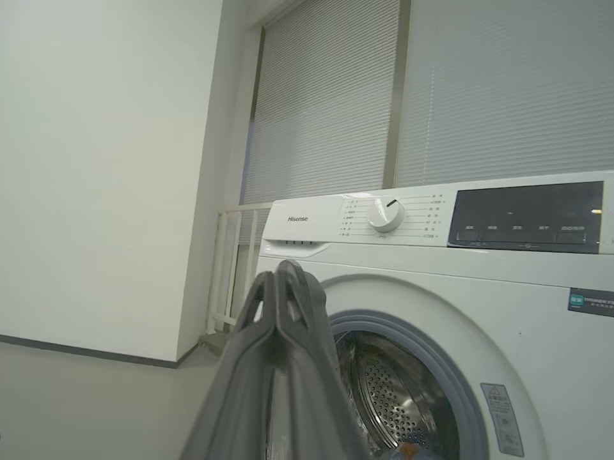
Question: Before the grasp: does the knob at pixel (385, 211) fit within a 10 centimetres grip aperture?
Answer: Yes

Question: Please compare the white railing at pixel (232, 275) and the washing machine and say which is nearer to the camera.
Answer: That would be the washing machine.

